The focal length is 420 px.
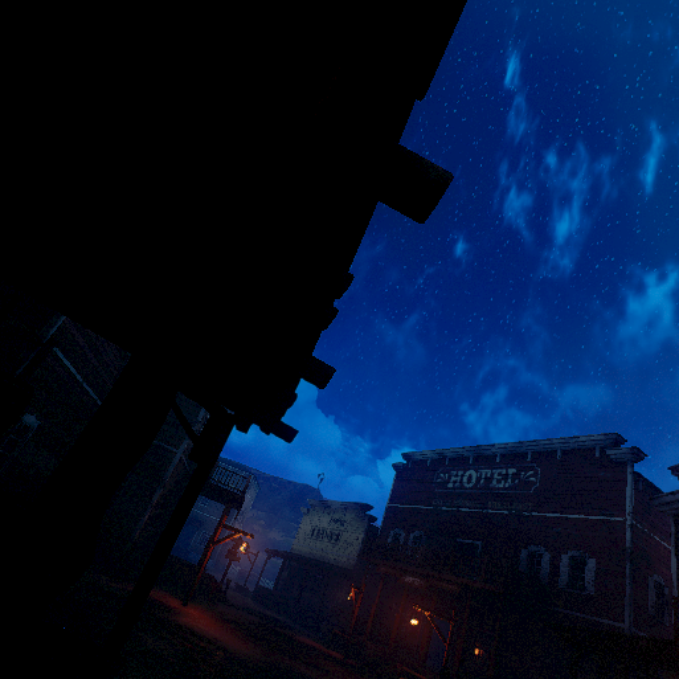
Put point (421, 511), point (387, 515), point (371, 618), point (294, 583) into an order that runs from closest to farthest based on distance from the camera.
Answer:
point (371, 618) < point (421, 511) < point (387, 515) < point (294, 583)

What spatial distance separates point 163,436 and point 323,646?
13549 mm

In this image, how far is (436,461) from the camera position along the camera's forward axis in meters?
28.9

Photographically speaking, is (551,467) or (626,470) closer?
(626,470)

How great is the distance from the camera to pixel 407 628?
23088 mm

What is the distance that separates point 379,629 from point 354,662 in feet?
18.3

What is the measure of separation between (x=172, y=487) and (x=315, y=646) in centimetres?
1003

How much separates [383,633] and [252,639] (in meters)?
11.5

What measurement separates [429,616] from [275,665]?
6.95 m

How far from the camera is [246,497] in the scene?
51.5 meters

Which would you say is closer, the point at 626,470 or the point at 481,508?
the point at 626,470

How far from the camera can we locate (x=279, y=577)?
3287 cm

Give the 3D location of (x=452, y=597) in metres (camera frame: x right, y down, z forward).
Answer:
(5.90, 13.69, 22.00)

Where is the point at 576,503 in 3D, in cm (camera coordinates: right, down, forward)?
(1100, 772, 1977)

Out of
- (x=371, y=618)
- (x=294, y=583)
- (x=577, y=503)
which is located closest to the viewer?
(x=577, y=503)

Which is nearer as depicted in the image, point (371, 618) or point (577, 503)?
point (577, 503)

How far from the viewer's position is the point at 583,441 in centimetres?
2102

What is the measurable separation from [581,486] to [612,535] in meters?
2.57

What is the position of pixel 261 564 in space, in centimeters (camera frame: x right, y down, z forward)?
(-1172, 3368, 6144)

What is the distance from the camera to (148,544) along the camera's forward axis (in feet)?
64.2

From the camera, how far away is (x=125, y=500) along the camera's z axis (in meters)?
16.7

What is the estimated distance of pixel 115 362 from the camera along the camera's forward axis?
15073 mm

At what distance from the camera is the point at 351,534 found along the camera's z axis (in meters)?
31.5
